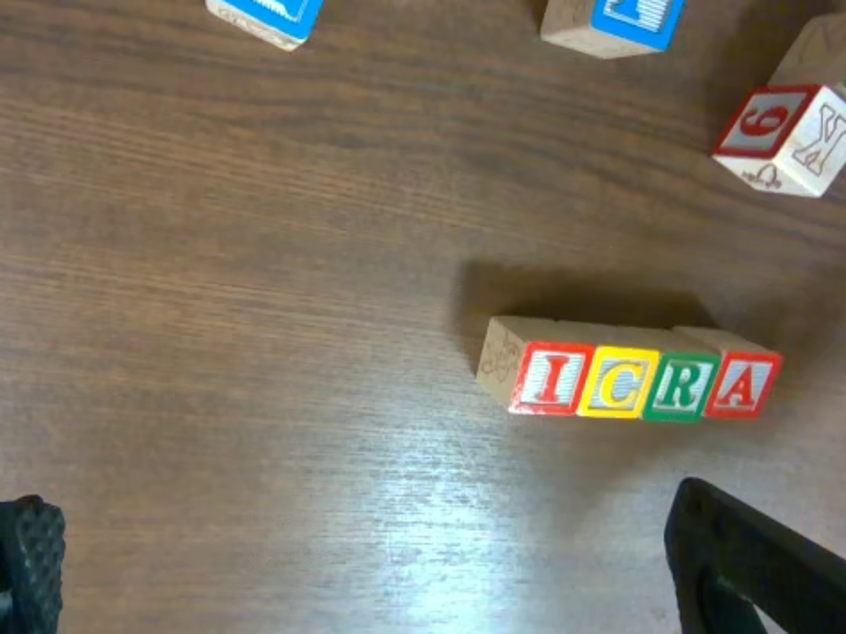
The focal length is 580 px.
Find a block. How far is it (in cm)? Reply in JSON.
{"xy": [796, 131], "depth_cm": 20.6}
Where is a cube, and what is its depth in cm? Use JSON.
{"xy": [609, 27], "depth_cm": 17.9}
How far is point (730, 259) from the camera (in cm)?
25.5
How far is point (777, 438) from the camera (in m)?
0.298
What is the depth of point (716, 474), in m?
0.298
